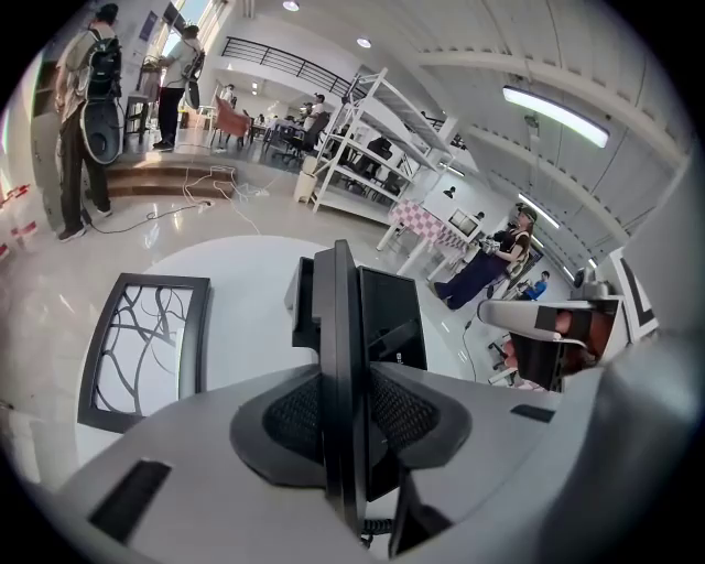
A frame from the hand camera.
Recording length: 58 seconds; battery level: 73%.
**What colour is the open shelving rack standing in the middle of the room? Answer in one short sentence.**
The shelving rack is white.

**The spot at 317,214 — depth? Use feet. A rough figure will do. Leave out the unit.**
7

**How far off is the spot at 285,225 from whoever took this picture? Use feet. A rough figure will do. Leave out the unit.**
5

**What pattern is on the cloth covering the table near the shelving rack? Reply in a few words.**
Pink and white checks

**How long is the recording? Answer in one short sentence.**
The recording is 58 seconds long.

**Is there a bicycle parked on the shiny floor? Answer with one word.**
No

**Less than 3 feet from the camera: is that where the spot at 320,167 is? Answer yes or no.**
No.

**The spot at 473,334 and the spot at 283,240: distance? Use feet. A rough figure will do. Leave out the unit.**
8

